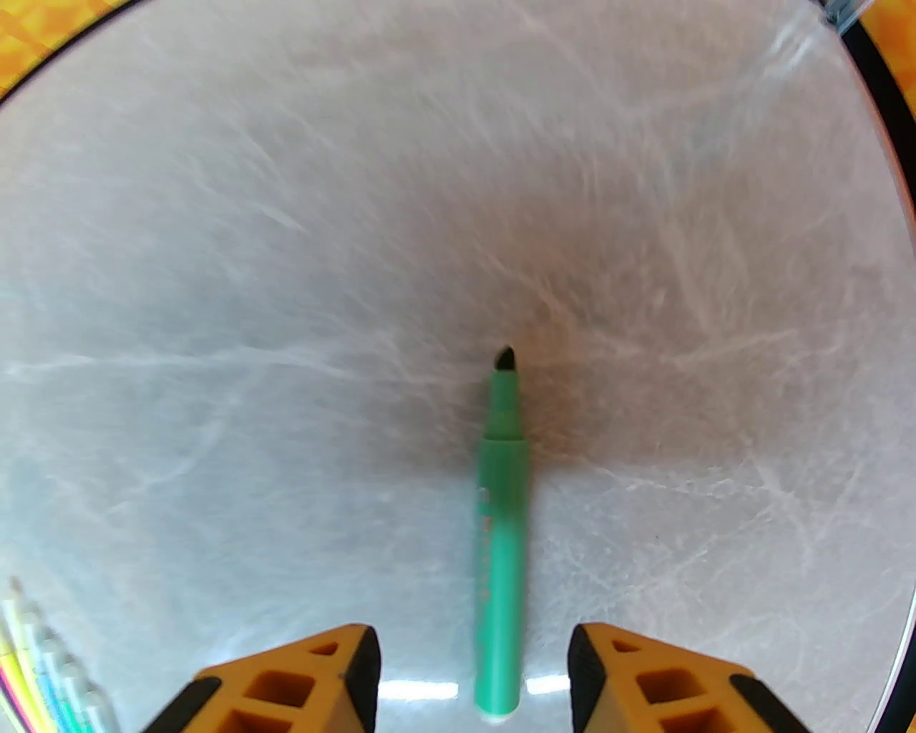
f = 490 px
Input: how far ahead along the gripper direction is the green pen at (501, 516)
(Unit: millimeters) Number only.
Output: 44
